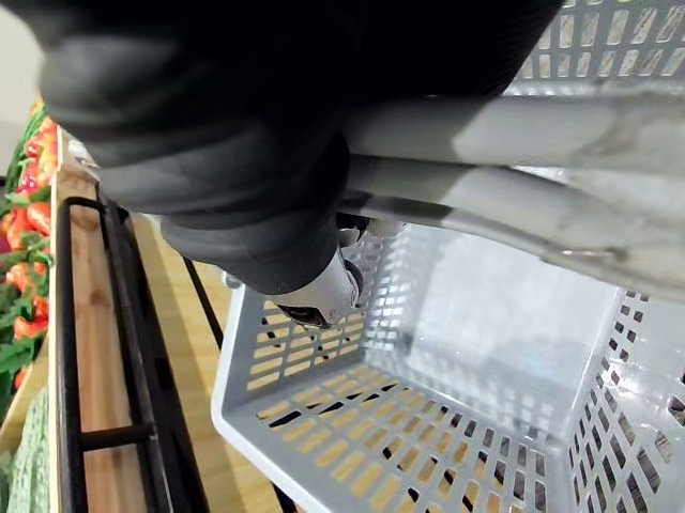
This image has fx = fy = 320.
**Measure how much further back the surface at x=65, y=405 is relative to the surface at x=332, y=418.**
6.4 cm

**Looking at this photo, what's the depth of the surface at x=571, y=492?**
24.2 cm

**If I'm looking through this camera, how far away is the surface at x=356, y=354?**
39.8 cm

**How much distance separates the camera from the surface at x=680, y=382?**
17.7 cm

**How far is the surface at x=332, y=418 located from the surface at x=352, y=426?**
1.9 cm

